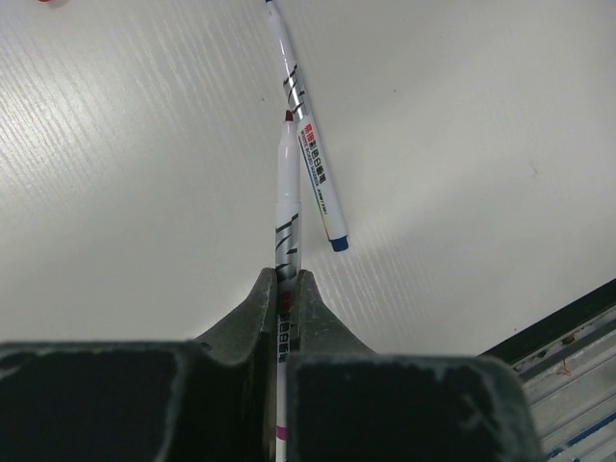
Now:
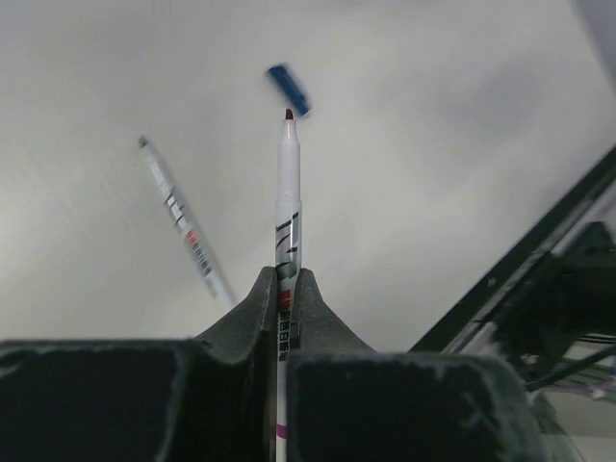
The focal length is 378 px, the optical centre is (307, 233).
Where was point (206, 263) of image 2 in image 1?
[321, 169]
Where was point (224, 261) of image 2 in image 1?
[342, 171]
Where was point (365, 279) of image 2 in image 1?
[504, 228]
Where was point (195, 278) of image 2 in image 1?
[305, 185]
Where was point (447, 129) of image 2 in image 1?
out of view
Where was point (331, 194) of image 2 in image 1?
[490, 111]
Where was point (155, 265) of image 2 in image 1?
[261, 160]
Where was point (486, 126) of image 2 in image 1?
out of view
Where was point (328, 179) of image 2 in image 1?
[491, 89]
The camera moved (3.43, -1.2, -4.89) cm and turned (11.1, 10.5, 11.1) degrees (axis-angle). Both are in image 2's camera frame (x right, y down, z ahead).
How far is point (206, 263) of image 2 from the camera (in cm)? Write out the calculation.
Match in image 1: (321, 169)
Lens distortion: small
Corrected for the turn = (321, 169) rotated by (-11.1, -10.5, -11.1) degrees = (246, 248)
Disparity in x = 246 - 206 = 40 px
Pixels from centre = 246 - 307 = -61 px
Depth = (focal length × move right - pixels from centre × move ahead) / disparity = (378 × 3.43 - (-61) × (-4.89)) / 40 = (1296.54 - 298.29) / 40 = 998.25 / 40 = 25.0 cm
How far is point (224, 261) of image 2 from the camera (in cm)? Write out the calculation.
Match in image 1: (342, 171)
Lens distortion: small
Corrected for the turn = (342, 171) rotated by (-11.1, -10.5, -11.1) degrees = (267, 246)
Disparity in x = 267 - 224 = 43 px
Pixels from centre = 267 - 307 = -40 px
Depth = (focal length × move right - pixels from centre × move ahead) / disparity = (378 × 3.43 - (-40) × (-4.89)) / 43 = (1296.54 - 195.6) / 43 = 1100.94 / 43 = 25.6 cm
